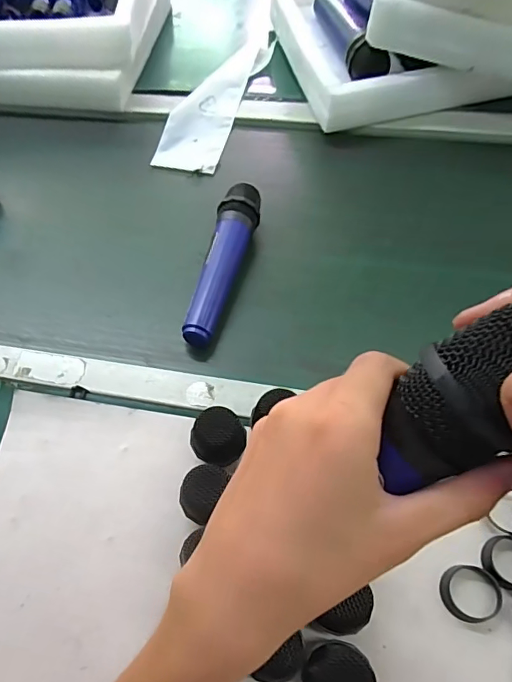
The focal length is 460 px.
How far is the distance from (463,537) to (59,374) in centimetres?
40.7

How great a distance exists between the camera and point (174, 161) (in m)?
0.674

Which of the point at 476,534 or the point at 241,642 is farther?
the point at 476,534

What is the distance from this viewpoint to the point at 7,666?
0.307m

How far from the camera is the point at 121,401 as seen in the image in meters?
0.443

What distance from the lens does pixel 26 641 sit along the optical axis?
1.048 feet

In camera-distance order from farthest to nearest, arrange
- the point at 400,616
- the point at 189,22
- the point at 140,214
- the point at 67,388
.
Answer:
the point at 189,22 → the point at 140,214 → the point at 67,388 → the point at 400,616

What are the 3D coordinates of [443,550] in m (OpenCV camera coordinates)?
(0.155, 0.177, 0.380)

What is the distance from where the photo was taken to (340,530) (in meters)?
0.162

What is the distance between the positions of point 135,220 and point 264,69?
325 mm

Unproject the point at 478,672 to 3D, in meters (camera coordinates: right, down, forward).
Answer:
(0.168, 0.251, 0.330)

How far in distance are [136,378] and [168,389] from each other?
1.40 inches

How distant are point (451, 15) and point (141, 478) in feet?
2.062

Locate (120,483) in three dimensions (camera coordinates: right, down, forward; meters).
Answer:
(-0.126, 0.133, 0.400)

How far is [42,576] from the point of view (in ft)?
1.146

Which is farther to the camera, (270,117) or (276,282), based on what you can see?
(270,117)

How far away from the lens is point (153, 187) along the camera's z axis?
65.0 cm

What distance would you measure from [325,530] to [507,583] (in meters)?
0.291

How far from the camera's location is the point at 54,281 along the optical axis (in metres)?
0.548

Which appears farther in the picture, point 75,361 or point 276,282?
point 276,282

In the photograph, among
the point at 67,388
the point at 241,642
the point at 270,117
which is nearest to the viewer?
the point at 241,642

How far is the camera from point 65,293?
53.5 cm

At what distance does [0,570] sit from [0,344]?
245 mm
